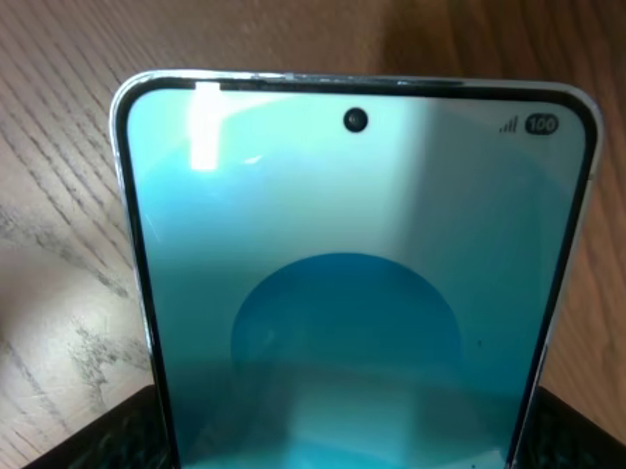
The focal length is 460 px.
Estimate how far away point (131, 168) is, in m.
0.069
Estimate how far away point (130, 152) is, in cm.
6.8
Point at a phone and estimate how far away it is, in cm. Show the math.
Position in the image: (355, 206)
Endpoints: (141, 288), (561, 288)
Apparent span = 561 - 141 = 420 px
Physical span: about 7.0 cm
Distance = focal length * physical span / apparent span = 460 * 7.0 / 420 = 7.7 cm
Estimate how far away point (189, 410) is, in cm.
8.6
